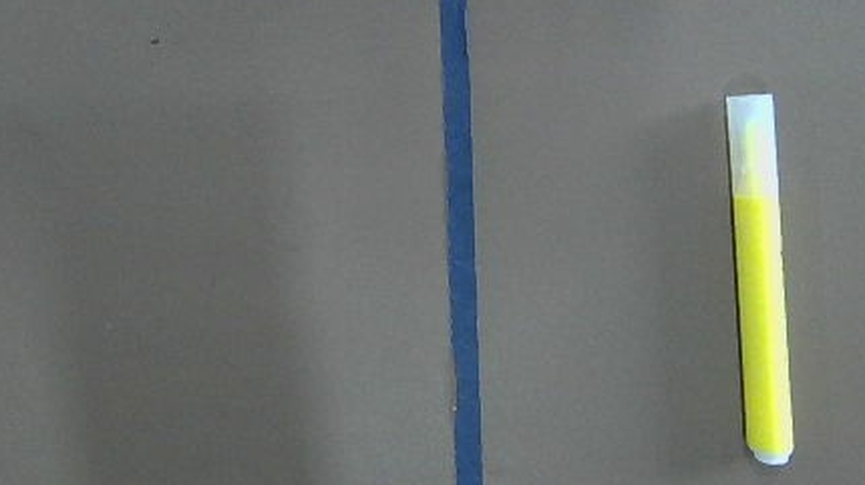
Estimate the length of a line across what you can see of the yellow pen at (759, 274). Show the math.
Physical span ≈ 13.4 cm
Edges: (749, 94), (771, 464)
Span in pixels = √((771 − 749)² + (464 − 94)²) = 371 px
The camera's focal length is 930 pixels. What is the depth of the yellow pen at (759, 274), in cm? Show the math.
Depth = focal length × physical span ÷ span in pixels = 930 × 13.4 ÷ 371 = 33.6 cm
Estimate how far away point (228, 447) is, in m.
0.350
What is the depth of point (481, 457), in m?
0.347
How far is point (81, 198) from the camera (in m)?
0.346
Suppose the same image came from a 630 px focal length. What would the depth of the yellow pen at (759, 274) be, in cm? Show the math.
Depth = focal length × physical span ÷ span in pixels = 630 × 13.4 ÷ 371 = 22.8 cm
